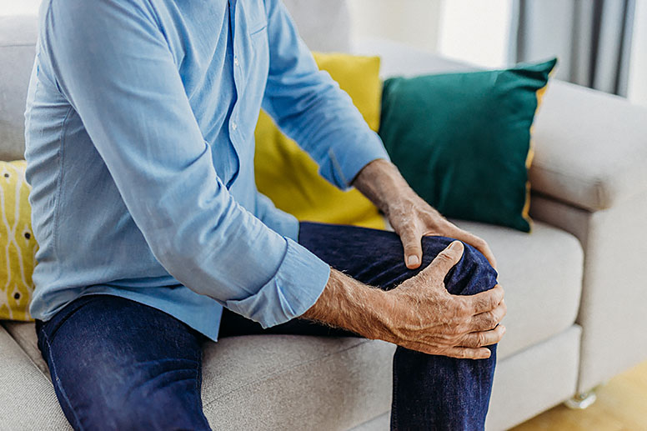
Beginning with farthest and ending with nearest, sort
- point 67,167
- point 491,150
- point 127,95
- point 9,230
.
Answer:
point 491,150, point 9,230, point 67,167, point 127,95

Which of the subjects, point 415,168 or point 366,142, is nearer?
point 366,142

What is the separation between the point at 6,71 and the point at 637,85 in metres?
2.24

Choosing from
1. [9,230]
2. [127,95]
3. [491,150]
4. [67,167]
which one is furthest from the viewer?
[491,150]

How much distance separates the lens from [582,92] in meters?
1.61

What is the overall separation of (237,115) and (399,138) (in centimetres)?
61

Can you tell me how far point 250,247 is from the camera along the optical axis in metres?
0.83

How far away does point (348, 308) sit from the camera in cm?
89

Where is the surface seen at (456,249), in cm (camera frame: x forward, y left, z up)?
(100, -20, -5)

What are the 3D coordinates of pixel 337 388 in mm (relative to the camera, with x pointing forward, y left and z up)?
(1066, -22, -280)

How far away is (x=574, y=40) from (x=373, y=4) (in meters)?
0.83

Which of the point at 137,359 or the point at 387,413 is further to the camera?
the point at 387,413

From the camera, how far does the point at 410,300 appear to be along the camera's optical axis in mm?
919

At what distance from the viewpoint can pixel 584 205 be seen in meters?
1.39

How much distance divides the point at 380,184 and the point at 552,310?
476 mm

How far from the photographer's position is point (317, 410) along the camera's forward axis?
1046mm

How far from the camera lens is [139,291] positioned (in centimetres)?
97

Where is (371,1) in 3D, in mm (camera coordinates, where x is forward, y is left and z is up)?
(2543, -184, 824)

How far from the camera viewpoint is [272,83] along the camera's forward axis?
1.25 metres

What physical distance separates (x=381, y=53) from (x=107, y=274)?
120 centimetres

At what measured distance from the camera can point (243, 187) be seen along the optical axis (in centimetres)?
108

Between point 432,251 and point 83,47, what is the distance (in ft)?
1.93

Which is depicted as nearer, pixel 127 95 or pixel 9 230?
pixel 127 95
